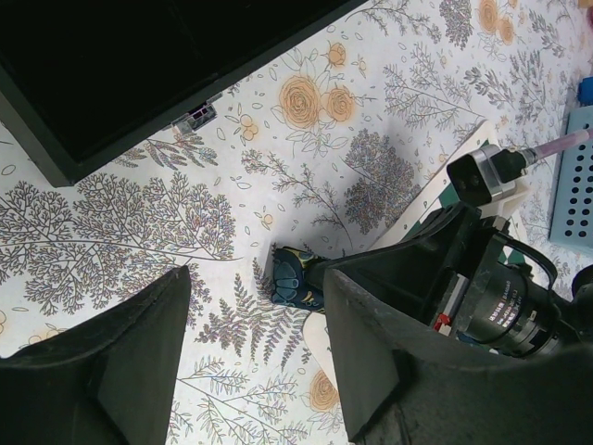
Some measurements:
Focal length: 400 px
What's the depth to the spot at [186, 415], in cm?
26.4 cm
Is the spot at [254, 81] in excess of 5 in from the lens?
yes
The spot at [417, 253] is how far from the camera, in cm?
28.8 cm
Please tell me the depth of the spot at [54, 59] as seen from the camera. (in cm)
15.9 cm
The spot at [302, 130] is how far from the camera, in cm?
30.9 cm
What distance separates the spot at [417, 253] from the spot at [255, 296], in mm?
119 mm
